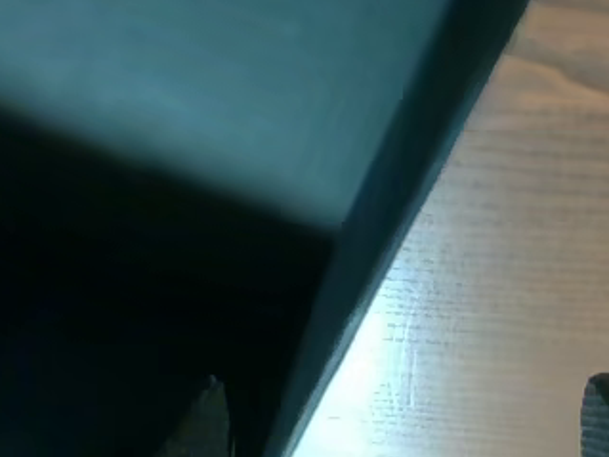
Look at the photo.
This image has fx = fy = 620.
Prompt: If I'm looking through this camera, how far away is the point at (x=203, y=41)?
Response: 16.8 cm

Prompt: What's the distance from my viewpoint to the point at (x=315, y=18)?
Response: 15.9 cm

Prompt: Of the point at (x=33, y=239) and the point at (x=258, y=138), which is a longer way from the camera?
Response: The point at (x=33, y=239)

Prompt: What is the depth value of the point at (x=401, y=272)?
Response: 19.6 cm

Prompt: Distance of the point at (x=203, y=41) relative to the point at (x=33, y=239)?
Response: 8.7 cm

